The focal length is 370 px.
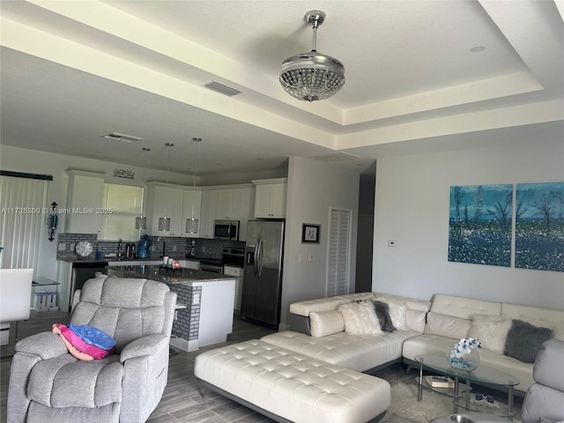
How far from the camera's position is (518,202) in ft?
14.4

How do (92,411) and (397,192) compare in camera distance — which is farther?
(397,192)

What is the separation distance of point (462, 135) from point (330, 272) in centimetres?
315

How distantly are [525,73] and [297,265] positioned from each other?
3774 mm

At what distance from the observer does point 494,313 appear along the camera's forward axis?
4.21 meters

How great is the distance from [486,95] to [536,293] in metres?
2.36

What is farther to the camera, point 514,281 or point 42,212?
point 42,212

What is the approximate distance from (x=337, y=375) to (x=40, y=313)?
218 inches

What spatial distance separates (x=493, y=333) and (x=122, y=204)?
682 centimetres

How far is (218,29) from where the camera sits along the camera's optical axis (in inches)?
114

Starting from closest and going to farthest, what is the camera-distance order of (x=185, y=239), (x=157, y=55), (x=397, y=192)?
(x=157, y=55), (x=397, y=192), (x=185, y=239)

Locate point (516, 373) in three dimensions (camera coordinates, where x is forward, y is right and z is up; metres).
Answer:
(3.38, 2.16, -1.49)

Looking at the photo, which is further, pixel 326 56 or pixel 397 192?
pixel 397 192

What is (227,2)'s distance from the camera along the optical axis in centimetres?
254

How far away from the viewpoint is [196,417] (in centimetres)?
294

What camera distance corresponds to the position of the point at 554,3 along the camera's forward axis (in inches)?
82.9

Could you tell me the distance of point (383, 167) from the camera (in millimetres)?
5715

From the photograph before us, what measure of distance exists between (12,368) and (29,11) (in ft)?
7.90

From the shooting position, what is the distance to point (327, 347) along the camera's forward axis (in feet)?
11.8

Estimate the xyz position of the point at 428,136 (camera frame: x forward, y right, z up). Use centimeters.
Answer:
(434, 173, 89)

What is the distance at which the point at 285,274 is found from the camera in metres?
5.66

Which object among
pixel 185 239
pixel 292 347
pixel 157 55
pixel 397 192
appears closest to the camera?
pixel 157 55

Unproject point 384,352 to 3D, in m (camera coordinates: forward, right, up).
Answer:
(3.92, 1.09, -1.51)
